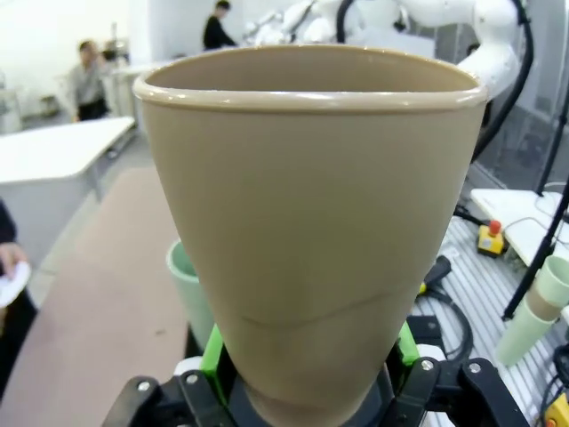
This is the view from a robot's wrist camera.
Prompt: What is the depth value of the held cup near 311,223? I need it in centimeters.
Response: It's roughly 5.5 cm from the lens.

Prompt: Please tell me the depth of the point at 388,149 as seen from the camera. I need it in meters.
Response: Its depth is about 0.046 m.

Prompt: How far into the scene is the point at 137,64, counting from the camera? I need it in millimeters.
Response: Roughly 2943 mm from the viewpoint.

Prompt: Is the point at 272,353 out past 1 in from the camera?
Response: Yes

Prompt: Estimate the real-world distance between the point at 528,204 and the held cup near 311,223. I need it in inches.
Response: I'd say 51.1 in.

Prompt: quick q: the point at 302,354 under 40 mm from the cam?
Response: No

